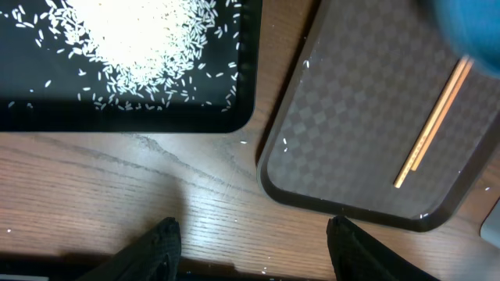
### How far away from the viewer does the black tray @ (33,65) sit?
About 8.1 in.

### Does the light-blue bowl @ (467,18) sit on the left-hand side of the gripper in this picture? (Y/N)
N.

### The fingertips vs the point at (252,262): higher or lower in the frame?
Higher.

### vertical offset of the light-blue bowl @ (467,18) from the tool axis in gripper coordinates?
Up by 2.8 in.

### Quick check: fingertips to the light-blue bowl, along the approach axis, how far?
About 8.1 in.

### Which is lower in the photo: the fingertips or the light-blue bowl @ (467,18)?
The fingertips.

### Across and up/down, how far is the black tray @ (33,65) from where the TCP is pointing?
Left by 7.0 in and up by 1.5 in.

